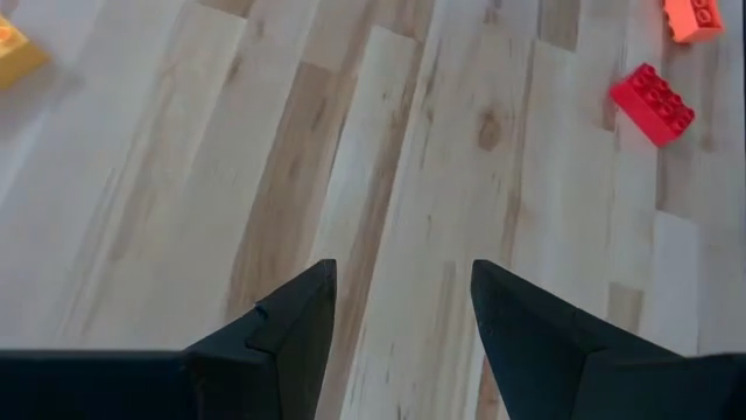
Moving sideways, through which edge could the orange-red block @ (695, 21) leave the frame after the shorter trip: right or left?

right

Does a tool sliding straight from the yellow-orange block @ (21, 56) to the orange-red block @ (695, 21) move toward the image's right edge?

yes

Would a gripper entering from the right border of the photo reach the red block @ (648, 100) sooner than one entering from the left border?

yes

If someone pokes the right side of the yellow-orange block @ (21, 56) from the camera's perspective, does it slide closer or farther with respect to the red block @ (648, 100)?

farther

